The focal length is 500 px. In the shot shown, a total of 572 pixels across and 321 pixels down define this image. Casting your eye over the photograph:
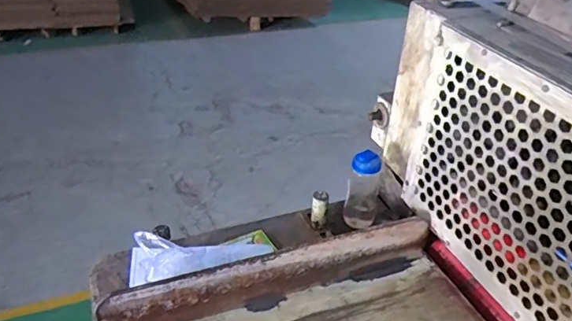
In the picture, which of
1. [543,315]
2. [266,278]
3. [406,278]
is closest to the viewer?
[543,315]

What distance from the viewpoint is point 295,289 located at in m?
0.986

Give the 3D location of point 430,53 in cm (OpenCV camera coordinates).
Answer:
(27.2, -20.2, 97.0)

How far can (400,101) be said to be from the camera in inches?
43.37

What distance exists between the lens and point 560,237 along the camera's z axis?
0.744m

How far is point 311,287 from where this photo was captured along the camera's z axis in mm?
1002

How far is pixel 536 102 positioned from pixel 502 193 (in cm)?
16.6

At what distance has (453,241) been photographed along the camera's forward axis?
3.188ft

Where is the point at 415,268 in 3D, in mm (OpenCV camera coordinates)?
(269, 225, 1059)

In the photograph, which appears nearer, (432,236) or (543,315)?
(543,315)

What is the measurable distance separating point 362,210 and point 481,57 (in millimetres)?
434

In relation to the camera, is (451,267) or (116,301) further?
(451,267)

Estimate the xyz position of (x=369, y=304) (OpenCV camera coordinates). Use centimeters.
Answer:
(16.1, 27.9, 98.2)

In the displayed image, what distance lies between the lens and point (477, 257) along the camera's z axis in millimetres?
926

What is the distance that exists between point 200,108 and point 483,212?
2.215m

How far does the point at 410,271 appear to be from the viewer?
3.461ft

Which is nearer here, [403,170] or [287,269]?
[287,269]

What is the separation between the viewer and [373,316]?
0.960 m

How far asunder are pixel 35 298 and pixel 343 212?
118.2cm

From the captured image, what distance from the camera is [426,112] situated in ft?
3.250

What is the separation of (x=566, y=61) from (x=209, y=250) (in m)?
0.709

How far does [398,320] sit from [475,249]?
0.634 feet

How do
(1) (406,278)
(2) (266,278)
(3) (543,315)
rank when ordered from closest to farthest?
(3) (543,315) → (2) (266,278) → (1) (406,278)
